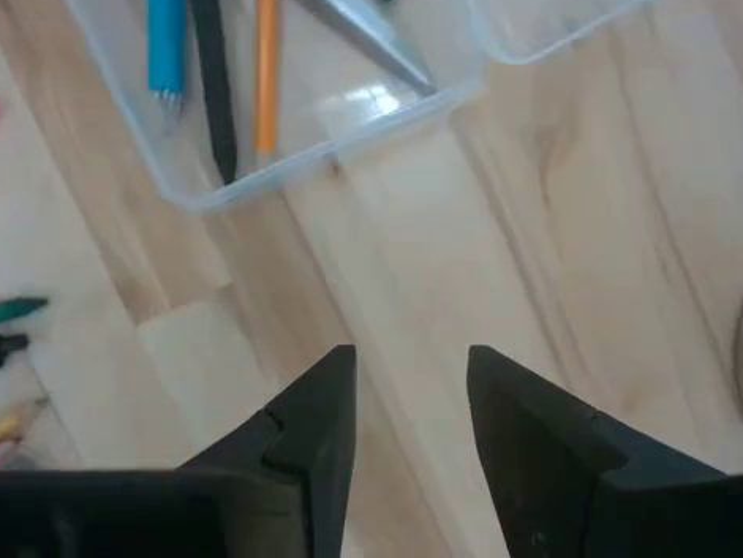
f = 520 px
Suppose a gust pushed the yellow pencil at (7, 429) rightward in the camera's view. Would that bring it nearer to the orange pencil at (266, 94) side to side?
(a) no
(b) yes
(b) yes
Reading the image from its top edge downward, does the yellow pencil at (7, 429) come after the orange pencil at (266, 94)?
(a) yes
(b) no
(a) yes
If the yellow pencil at (7, 429) were turned to face the orange pencil at (266, 94), would it be facing to the right or left in the photo?
(a) right
(b) left
(a) right
